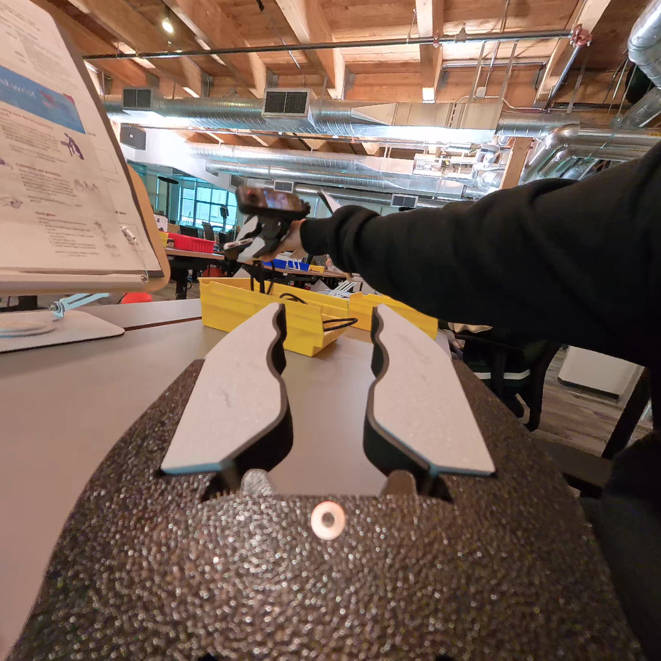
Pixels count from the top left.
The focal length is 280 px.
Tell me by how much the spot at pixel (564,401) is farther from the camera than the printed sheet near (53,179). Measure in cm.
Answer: ~244.5 cm.
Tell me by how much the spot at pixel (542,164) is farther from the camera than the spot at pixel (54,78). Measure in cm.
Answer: ~274.1 cm.
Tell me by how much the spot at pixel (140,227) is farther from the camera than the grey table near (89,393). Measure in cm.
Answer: ~17.8 cm.
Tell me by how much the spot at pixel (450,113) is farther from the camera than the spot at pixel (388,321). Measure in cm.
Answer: ~299.7 cm.
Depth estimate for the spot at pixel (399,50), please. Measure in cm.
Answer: ~333.1 cm.
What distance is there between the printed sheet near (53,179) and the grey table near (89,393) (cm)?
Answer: ~30.5 cm.
